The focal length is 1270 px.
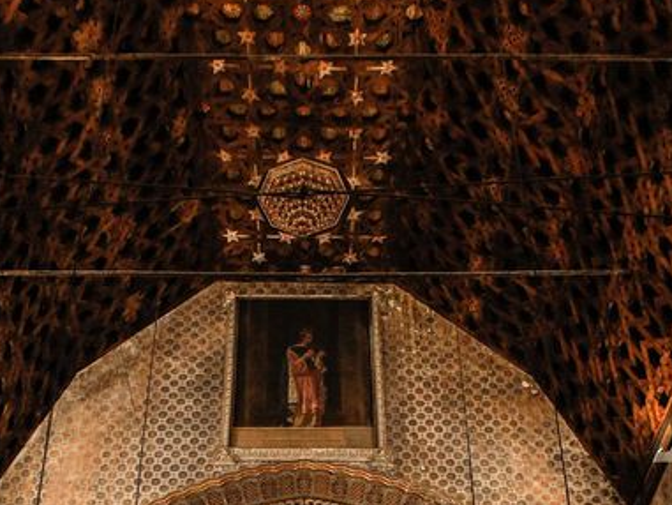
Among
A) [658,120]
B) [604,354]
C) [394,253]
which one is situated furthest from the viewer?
[394,253]

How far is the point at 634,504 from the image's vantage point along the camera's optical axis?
1077 centimetres

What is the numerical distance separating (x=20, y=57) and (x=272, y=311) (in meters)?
4.56

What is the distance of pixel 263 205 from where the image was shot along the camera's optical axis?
1181 centimetres

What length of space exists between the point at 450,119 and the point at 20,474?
15.8 ft

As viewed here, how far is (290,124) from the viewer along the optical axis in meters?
11.3

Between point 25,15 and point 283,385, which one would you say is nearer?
point 25,15

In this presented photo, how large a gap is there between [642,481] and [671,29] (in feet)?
13.3

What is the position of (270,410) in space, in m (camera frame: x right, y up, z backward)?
(-0.59, -1.41, -11.37)

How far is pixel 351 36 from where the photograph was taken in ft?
35.0

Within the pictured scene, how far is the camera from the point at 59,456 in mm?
11125

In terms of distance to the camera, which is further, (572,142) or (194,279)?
(194,279)

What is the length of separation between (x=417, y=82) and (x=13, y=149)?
348cm

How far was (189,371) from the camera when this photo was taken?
11.7 metres

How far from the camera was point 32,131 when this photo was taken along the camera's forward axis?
9468 mm

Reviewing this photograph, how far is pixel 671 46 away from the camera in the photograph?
27.0ft

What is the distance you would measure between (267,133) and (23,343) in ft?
9.29

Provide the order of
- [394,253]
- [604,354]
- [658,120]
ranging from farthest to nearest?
[394,253] > [604,354] > [658,120]

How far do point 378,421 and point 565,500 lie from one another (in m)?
1.74

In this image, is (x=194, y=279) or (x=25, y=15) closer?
(x=25, y=15)

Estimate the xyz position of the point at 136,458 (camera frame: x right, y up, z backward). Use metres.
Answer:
(-1.74, -1.80, -11.07)

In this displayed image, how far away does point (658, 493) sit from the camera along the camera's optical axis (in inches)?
400

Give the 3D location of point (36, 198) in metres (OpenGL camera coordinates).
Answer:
(-2.36, 0.42, -9.96)
